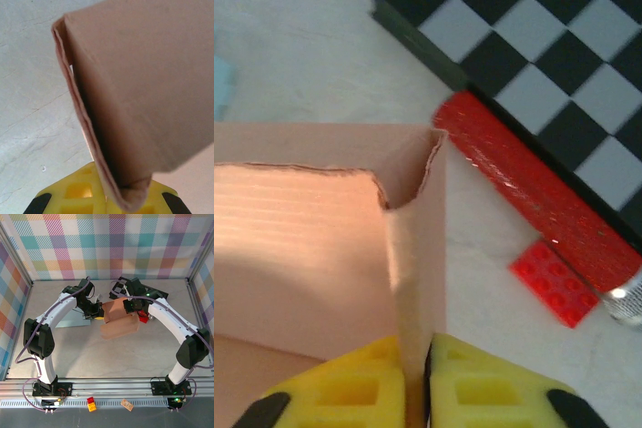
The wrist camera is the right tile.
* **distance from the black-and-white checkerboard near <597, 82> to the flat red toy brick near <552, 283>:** 154 mm.
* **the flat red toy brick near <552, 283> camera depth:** 268 mm.
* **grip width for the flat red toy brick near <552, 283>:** 32 mm.
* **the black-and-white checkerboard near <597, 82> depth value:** 265 mm.
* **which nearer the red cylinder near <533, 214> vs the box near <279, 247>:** The box.
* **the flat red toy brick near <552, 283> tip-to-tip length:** 63 mm.
